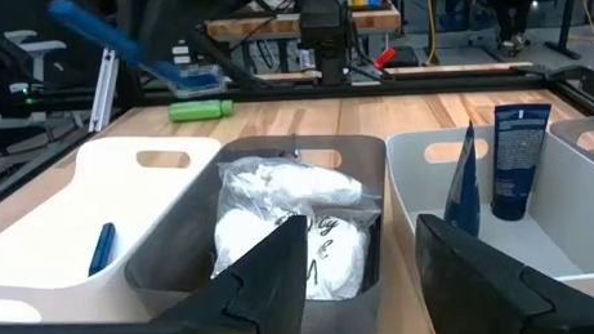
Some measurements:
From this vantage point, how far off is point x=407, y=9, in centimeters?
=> 403.3 cm
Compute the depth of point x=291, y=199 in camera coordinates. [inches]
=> 10.8 in
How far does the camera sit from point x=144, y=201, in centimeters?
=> 41.5 cm
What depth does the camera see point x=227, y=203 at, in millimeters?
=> 291 mm
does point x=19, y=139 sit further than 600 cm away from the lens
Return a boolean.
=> false
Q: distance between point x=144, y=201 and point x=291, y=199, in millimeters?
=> 200 mm
